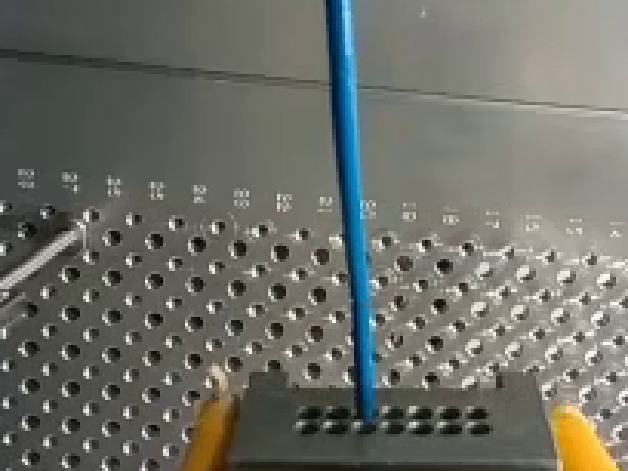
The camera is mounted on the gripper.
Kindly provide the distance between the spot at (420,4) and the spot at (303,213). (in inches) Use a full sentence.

The direct distance between the spot at (420,4) and the spot at (303,213) works out to 4.3 in.

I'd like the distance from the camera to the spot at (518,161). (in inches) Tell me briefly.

The spot at (518,161) is at a depth of 17.0 in.

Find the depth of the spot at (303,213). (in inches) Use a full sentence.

From the viewpoint of this photo, the spot at (303,213) is 17.5 in away.

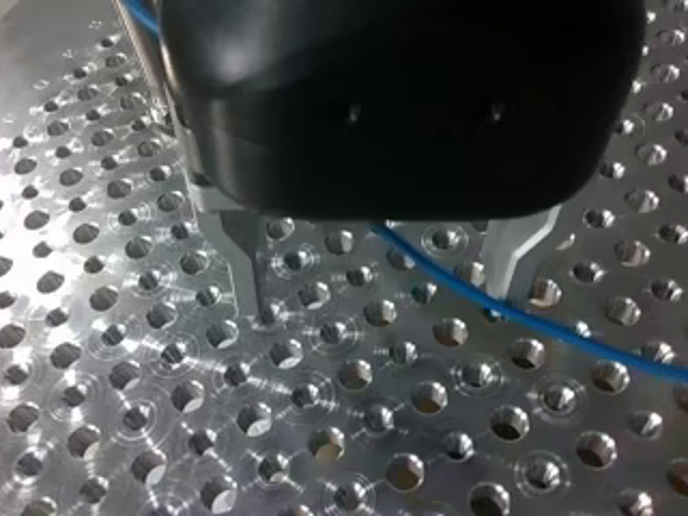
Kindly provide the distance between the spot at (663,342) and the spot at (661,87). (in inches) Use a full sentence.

The direct distance between the spot at (663,342) and the spot at (661,87) works out to 3.9 in.

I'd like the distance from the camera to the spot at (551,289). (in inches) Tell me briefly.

The spot at (551,289) is at a depth of 7.1 in.

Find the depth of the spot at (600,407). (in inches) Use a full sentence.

From the viewpoint of this photo, the spot at (600,407) is 6.3 in away.

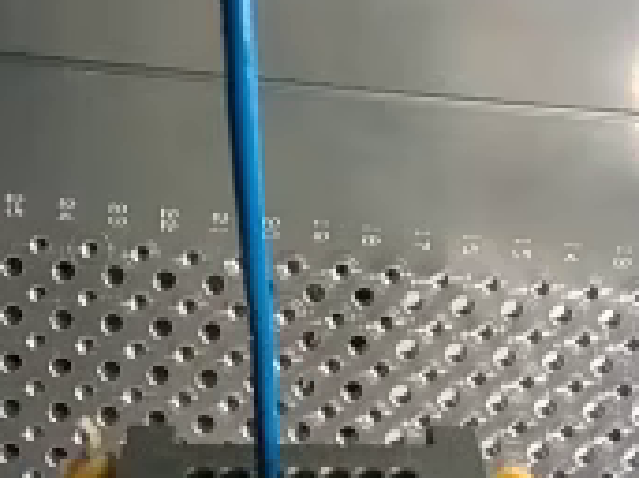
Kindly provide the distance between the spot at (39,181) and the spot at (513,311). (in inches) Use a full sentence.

The direct distance between the spot at (39,181) and the spot at (513,311) works out to 7.7 in.

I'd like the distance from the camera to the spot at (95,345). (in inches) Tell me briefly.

The spot at (95,345) is at a depth of 17.7 in.

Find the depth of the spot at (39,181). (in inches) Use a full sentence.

From the viewpoint of this photo, the spot at (39,181) is 17.1 in away.

